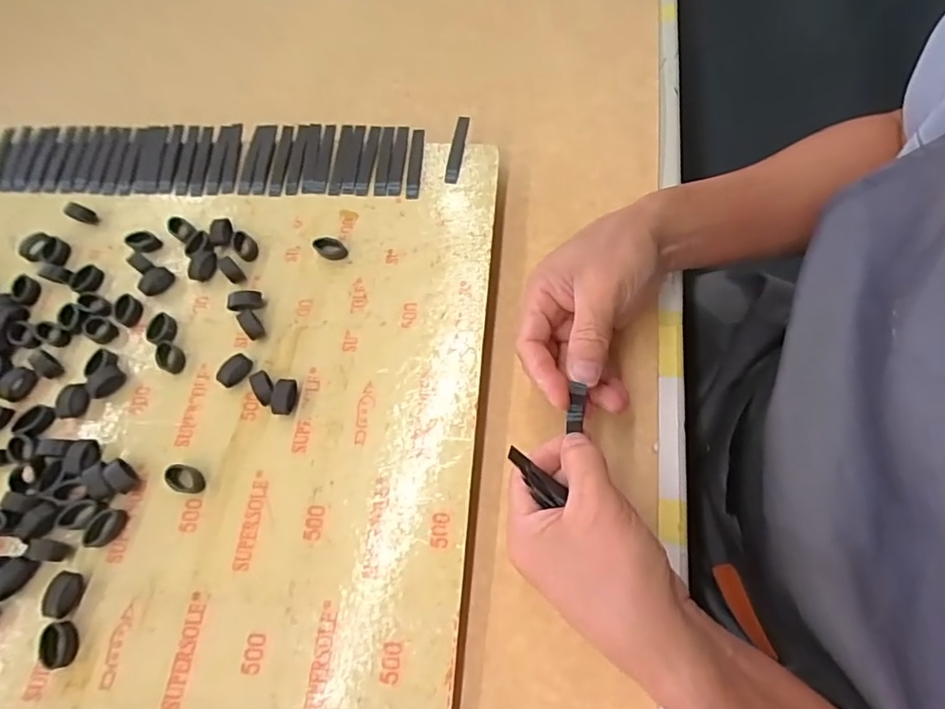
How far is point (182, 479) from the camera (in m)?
0.307
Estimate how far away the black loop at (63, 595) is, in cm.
28.8
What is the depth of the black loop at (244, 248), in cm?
37.9
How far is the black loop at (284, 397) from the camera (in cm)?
33.1
